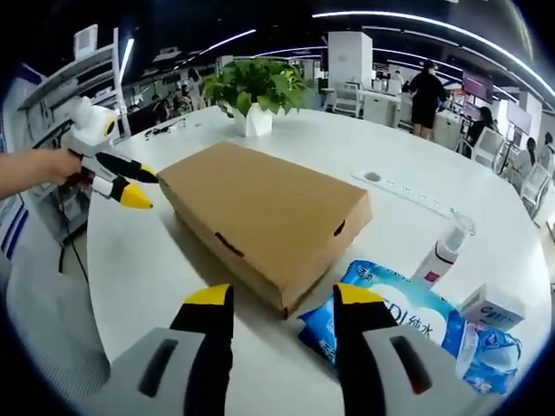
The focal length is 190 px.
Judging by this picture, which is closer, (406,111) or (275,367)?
(275,367)

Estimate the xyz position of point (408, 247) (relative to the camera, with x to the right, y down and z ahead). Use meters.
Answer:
(0.201, 0.063, 0.240)

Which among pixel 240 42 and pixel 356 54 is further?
pixel 240 42

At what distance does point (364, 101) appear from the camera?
2.409m

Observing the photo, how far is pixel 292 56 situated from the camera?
4.709 metres

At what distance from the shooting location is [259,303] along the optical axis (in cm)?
20.2

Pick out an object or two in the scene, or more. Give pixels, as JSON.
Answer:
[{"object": "blue wipes pack", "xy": [398, 317]}]

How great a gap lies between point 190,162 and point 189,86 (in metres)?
5.937

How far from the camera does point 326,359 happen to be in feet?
0.467

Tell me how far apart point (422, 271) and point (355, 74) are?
5493mm

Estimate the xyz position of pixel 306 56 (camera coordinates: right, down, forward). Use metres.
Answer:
(0.858, -4.719, 4.531)

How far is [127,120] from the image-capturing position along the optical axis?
140.7cm

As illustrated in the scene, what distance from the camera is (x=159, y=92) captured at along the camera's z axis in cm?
436.0

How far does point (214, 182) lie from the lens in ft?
0.740

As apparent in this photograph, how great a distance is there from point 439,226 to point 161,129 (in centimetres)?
135.9

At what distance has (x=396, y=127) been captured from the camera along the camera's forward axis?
7.707 ft

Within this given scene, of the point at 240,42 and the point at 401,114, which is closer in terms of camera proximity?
the point at 401,114

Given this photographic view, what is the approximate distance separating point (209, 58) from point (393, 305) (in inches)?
280.91
